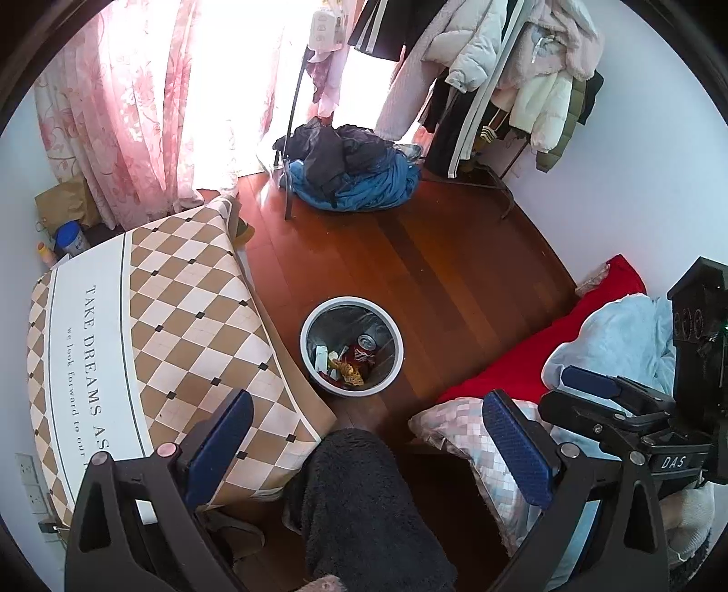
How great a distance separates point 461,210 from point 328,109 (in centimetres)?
94.8

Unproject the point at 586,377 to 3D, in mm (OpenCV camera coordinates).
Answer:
(192, 61, 182)

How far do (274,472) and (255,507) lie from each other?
484mm

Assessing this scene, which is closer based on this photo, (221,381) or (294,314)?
(221,381)

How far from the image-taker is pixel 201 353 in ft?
1.282

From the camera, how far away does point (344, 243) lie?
1148mm

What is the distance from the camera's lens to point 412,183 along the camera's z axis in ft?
3.979

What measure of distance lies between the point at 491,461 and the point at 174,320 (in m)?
0.603

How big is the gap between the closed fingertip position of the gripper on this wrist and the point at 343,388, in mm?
643

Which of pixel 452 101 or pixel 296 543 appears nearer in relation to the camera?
pixel 296 543

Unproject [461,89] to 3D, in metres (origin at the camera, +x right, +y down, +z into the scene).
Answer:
(0.308, -0.706, 0.660)

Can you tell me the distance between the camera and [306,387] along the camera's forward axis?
0.456m

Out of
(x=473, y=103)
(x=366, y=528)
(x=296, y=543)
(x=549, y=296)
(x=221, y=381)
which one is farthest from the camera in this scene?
(x=549, y=296)

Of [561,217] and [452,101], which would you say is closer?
[452,101]

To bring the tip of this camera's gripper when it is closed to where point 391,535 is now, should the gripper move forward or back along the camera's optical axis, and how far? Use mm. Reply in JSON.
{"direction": "forward", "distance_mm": 146}

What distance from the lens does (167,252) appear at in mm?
448

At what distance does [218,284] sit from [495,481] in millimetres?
603

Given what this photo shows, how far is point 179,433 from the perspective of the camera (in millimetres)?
322

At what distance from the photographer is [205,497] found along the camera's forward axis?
6.4 centimetres

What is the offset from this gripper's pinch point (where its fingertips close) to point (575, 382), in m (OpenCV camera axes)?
(0.186, 0.031, 0.060)

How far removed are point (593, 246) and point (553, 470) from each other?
6.089ft

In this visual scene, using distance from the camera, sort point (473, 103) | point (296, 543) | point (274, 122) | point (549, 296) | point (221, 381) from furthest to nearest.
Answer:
point (549, 296) → point (274, 122) → point (473, 103) → point (296, 543) → point (221, 381)

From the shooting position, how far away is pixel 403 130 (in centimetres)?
94.6

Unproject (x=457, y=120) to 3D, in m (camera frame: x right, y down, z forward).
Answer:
(0.372, -0.764, 0.910)

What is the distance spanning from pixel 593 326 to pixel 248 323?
2.528ft

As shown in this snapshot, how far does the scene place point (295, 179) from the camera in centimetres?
103.6

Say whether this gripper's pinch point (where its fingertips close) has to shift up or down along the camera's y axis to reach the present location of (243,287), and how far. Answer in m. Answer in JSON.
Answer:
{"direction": "up", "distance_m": 0.072}
